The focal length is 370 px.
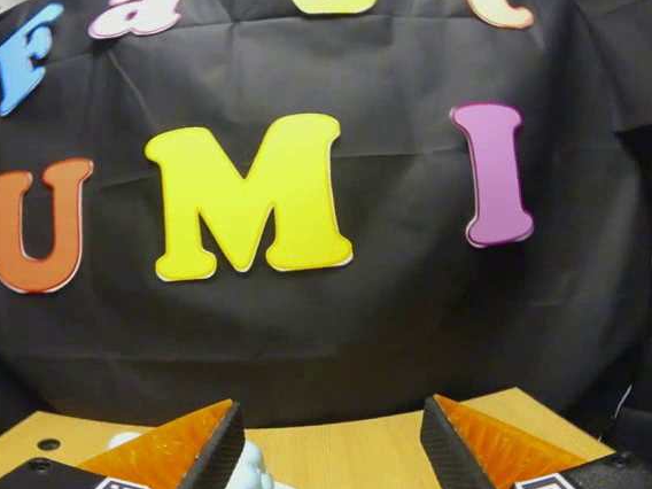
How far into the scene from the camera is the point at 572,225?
0.574 metres

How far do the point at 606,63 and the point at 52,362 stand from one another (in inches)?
53.64

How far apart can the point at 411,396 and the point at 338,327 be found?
0.659 feet

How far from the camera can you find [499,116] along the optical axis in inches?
21.89

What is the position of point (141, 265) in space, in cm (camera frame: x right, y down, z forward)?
(-29.2, 3.7, 52.5)

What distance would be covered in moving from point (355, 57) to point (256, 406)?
69.2 centimetres

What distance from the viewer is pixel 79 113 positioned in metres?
0.520

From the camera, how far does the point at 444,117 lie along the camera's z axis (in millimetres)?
554

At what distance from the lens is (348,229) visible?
1.785 ft

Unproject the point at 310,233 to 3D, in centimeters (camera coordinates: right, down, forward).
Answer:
(-2.3, -1.8, 54.1)

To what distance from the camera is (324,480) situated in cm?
36.7

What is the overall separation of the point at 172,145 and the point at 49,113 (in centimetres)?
31.6

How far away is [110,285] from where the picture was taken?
52.2cm

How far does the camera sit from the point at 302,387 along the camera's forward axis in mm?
550

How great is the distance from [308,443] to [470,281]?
1.262 ft

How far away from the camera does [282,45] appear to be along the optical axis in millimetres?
545

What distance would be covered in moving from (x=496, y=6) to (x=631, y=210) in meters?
0.567

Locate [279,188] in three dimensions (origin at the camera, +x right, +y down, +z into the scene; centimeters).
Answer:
(-7.0, -9.5, 53.8)
